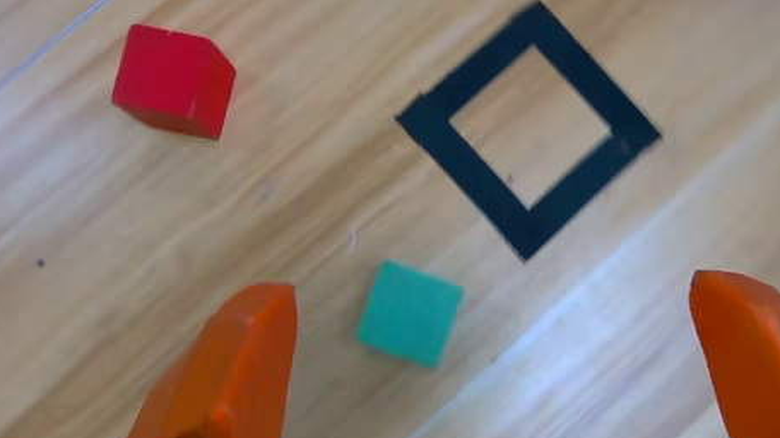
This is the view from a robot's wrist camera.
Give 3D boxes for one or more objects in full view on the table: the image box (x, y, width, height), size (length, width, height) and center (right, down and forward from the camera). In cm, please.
- red cube: [111, 24, 125, 116]; [4.5, 4.4, 4.1]; [-10.4, -6.4, 35.3] cm

